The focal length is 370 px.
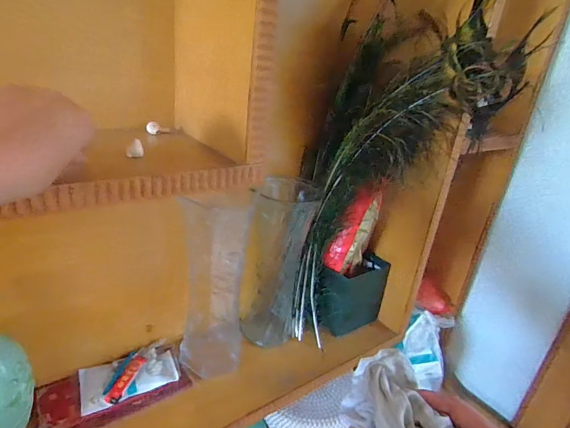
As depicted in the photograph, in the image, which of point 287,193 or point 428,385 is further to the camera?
point 428,385

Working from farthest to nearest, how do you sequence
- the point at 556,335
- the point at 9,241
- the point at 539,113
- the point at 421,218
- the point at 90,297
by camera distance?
the point at 539,113 → the point at 556,335 → the point at 421,218 → the point at 90,297 → the point at 9,241

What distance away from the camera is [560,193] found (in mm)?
788

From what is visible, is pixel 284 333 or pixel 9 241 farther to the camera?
pixel 284 333

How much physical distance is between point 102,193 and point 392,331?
0.605m

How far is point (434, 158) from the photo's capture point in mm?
602

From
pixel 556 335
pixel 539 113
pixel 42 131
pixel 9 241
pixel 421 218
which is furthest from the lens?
pixel 539 113

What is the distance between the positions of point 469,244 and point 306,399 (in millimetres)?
462

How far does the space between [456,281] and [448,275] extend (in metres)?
0.020

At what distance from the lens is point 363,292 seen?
2.332ft

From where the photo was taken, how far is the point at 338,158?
2.012ft

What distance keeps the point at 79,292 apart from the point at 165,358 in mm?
169

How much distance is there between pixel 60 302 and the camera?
0.528 m

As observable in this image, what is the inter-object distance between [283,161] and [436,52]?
28.9cm

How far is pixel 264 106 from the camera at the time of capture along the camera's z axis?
0.336 m

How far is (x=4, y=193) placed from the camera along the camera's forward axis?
0.196 m

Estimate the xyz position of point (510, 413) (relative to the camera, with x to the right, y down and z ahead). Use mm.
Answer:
(508, 451, 885)

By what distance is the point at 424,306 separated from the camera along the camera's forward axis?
0.793 m

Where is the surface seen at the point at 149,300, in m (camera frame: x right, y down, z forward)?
(-0.224, 0.142, 0.588)

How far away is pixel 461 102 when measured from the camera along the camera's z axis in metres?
0.510

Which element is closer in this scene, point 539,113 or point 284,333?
point 284,333

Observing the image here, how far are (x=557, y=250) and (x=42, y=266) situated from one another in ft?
3.104

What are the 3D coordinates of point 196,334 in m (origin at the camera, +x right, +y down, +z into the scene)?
(-0.138, 0.186, 0.561)
